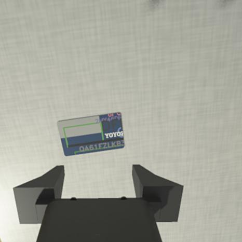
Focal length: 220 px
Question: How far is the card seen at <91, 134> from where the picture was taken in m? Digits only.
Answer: 0.298

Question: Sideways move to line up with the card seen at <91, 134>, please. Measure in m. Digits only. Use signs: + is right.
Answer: -0.009

